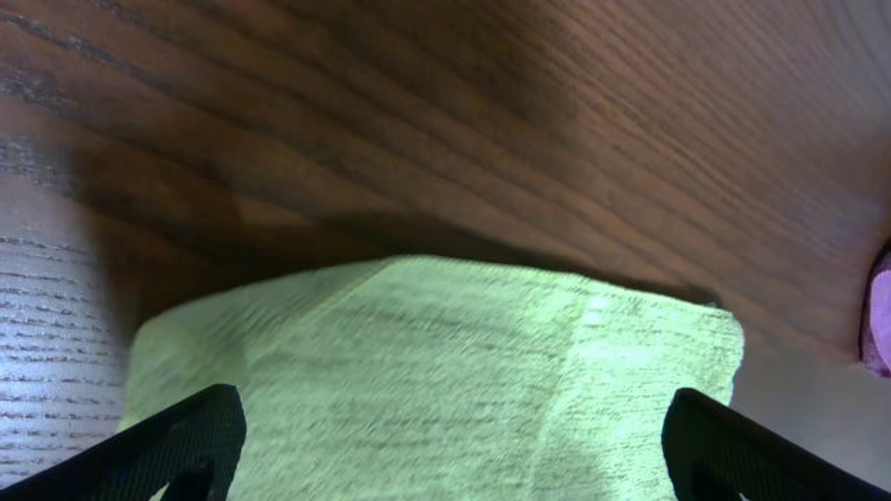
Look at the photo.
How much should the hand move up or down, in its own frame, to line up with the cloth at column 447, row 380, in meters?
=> 0.039 meters down
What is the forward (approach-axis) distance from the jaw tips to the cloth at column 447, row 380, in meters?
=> 0.053 meters
